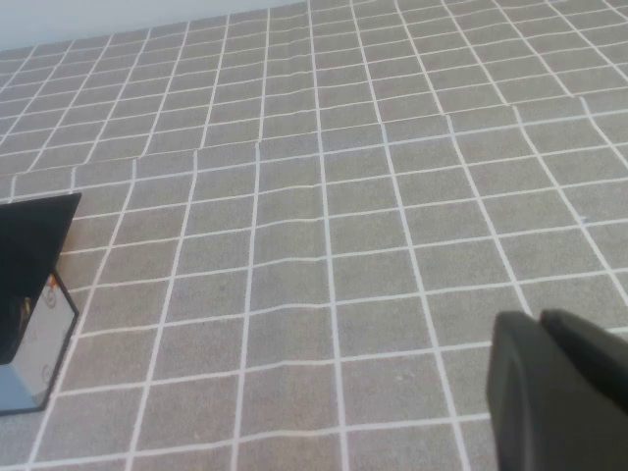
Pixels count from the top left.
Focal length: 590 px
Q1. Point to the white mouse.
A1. not in this picture

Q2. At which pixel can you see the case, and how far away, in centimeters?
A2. (x=29, y=295), 30.8 cm

